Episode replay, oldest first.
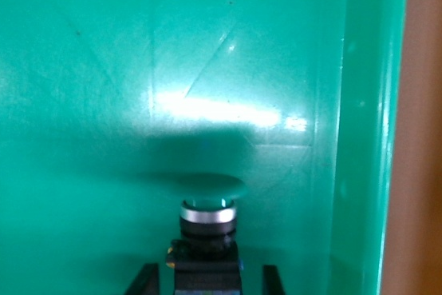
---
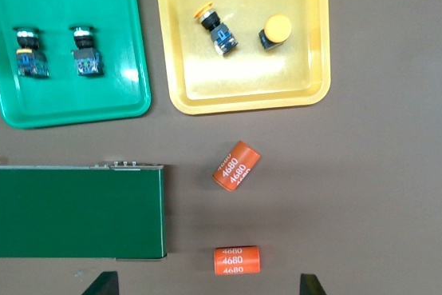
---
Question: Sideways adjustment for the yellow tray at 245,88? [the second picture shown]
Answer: 4 cm right

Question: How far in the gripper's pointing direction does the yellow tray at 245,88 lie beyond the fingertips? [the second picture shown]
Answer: 38 cm

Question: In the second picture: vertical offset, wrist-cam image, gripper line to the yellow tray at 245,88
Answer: 15 cm up

